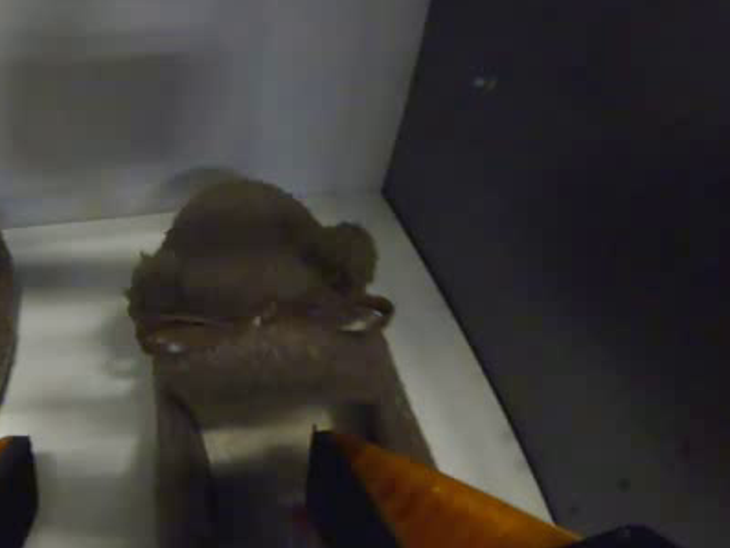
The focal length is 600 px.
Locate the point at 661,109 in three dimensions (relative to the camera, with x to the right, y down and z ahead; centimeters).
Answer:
(8.6, -4.7, 14.9)

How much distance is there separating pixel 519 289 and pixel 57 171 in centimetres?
20.5

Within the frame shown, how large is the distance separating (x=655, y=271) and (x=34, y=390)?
0.222 m

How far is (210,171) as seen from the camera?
27.2 cm

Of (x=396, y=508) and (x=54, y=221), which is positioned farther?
(x=54, y=221)

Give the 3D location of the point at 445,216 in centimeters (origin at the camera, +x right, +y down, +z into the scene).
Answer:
(3.7, -2.8, 26.7)

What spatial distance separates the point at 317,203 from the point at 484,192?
0.101m

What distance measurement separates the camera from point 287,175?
29.3 centimetres

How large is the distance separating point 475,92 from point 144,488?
209mm

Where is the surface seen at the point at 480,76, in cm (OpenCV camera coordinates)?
(4.9, -8.5, 22.2)

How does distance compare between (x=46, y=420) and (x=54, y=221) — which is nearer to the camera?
(x=46, y=420)

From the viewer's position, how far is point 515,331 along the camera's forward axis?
0.761ft

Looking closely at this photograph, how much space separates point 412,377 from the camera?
0.822 feet

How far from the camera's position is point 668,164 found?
5.95 inches

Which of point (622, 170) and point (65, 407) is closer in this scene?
point (622, 170)

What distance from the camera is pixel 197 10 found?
0.656 feet

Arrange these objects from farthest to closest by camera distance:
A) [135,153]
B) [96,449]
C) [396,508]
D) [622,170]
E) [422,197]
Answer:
[422,197], [135,153], [96,449], [622,170], [396,508]

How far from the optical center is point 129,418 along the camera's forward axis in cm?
20.9

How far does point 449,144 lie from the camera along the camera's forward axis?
0.833 ft

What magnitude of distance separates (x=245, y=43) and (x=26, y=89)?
0.092 metres

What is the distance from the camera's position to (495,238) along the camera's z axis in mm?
236

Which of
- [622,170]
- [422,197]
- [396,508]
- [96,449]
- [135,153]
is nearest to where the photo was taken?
[396,508]
